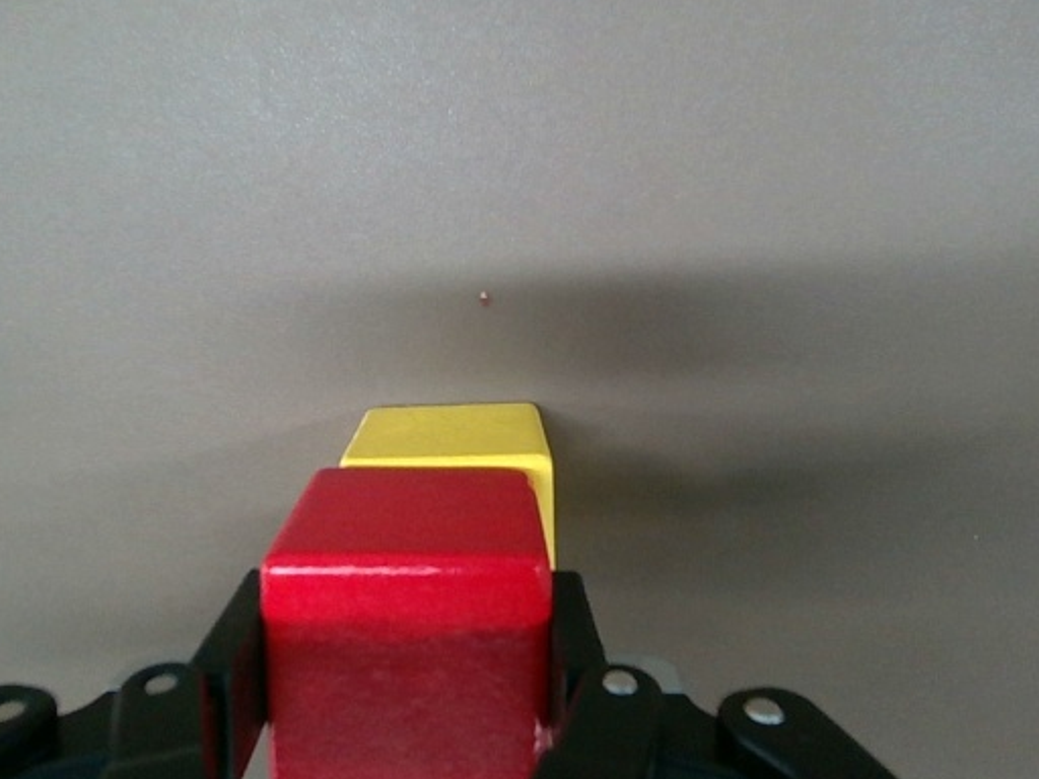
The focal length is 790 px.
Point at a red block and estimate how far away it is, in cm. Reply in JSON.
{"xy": [408, 642], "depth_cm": 13.5}
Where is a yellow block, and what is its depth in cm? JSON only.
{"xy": [451, 439], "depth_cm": 19.7}
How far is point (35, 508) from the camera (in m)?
0.24
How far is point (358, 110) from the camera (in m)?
0.21
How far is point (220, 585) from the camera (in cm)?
24.1
